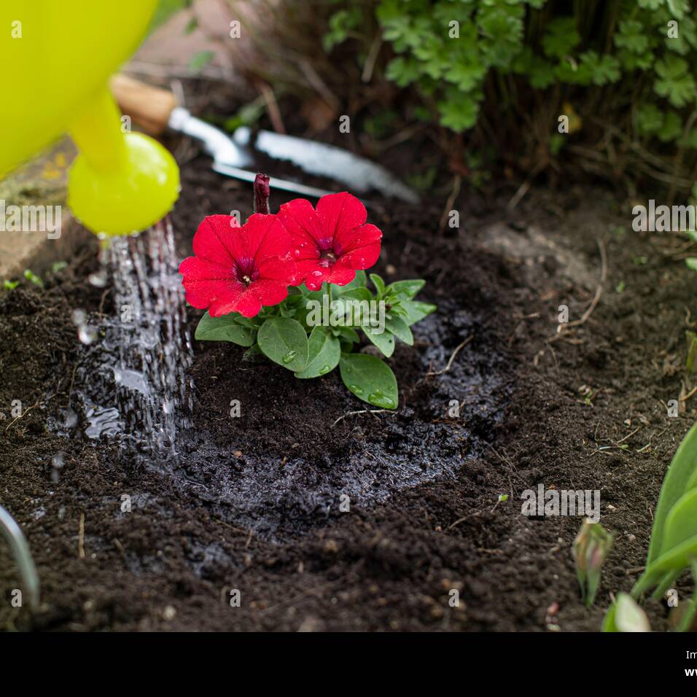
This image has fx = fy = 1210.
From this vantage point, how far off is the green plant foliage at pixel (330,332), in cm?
~72.7 cm
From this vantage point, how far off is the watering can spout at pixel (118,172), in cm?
~60.3 cm
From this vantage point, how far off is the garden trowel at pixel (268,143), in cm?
~98.8 cm
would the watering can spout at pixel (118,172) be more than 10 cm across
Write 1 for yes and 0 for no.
0
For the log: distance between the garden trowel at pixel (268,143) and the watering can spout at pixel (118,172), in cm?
~39.7 cm
